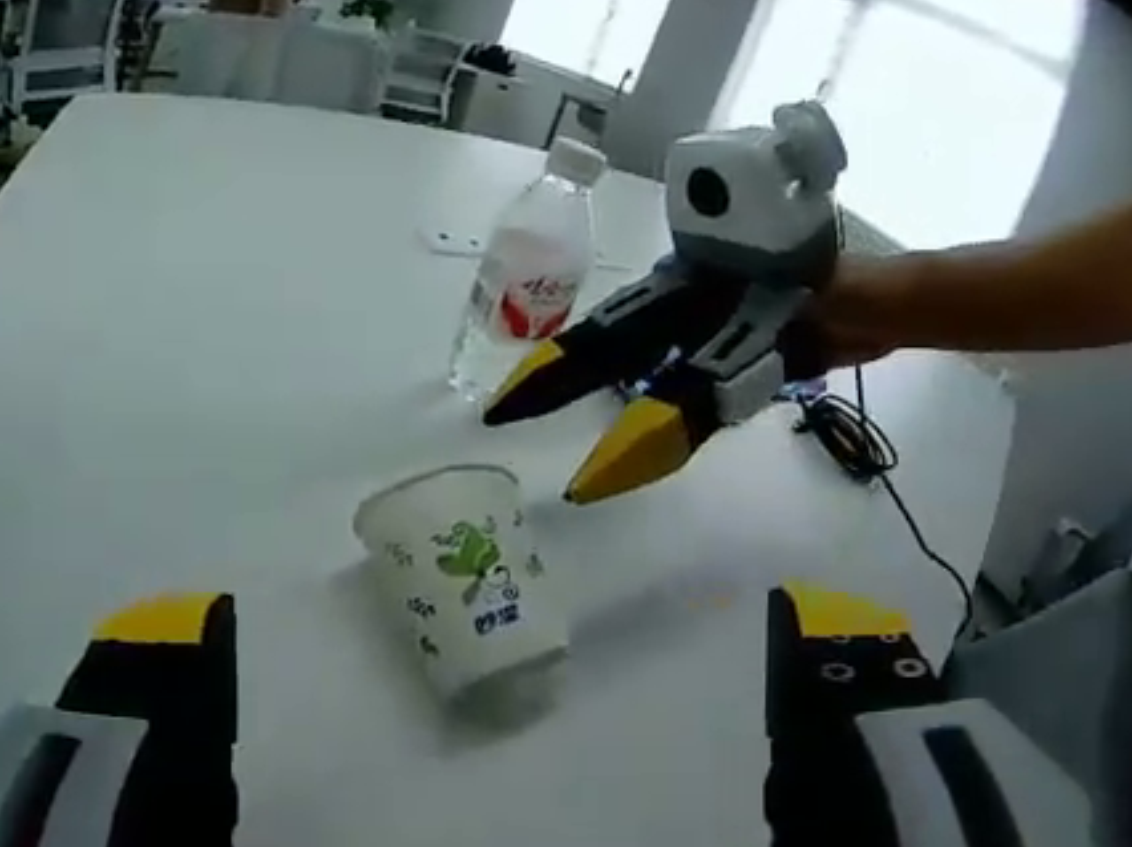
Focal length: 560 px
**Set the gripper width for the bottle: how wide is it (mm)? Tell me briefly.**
Just about 56 mm.

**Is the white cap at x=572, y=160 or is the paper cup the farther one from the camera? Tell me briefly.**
The white cap, I'd say.

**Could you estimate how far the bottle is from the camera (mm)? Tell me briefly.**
Roughly 302 mm.

